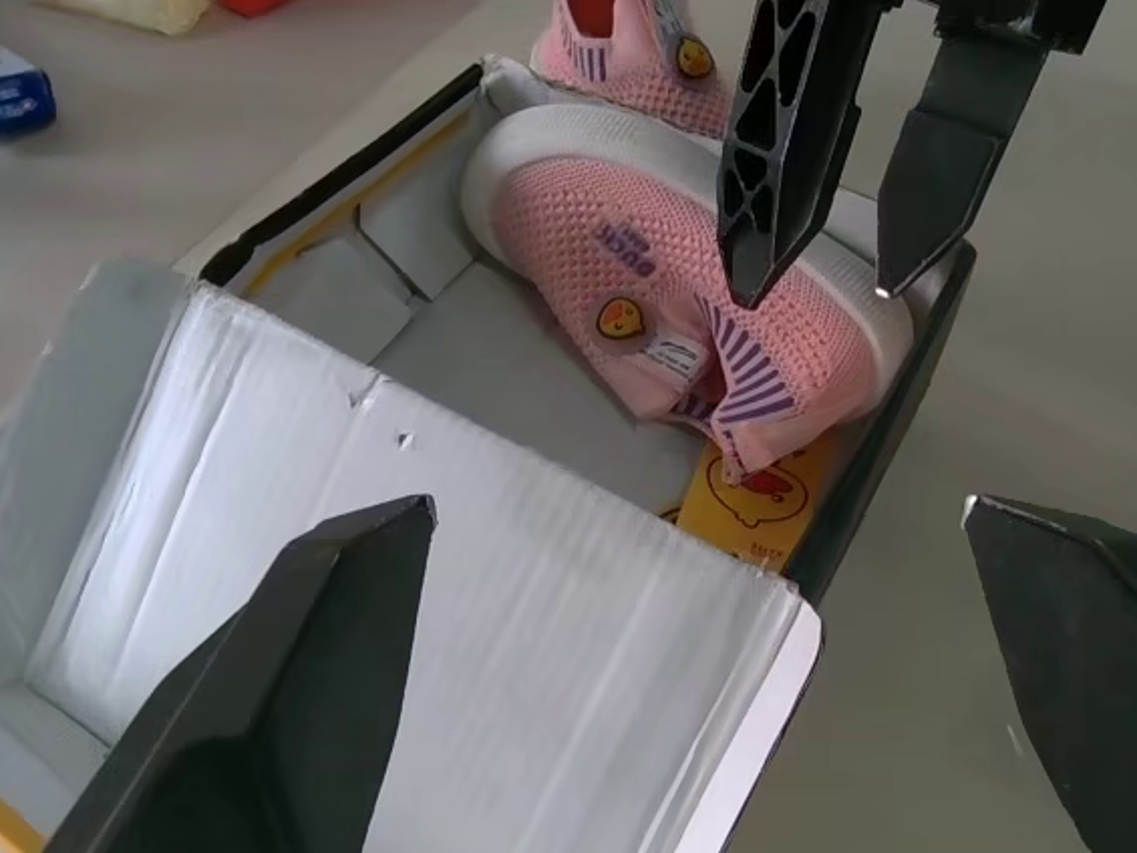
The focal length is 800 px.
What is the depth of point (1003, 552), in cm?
9.3
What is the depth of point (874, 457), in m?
0.206
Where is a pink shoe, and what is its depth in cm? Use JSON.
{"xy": [592, 200], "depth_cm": 24.9}
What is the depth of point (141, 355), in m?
0.199
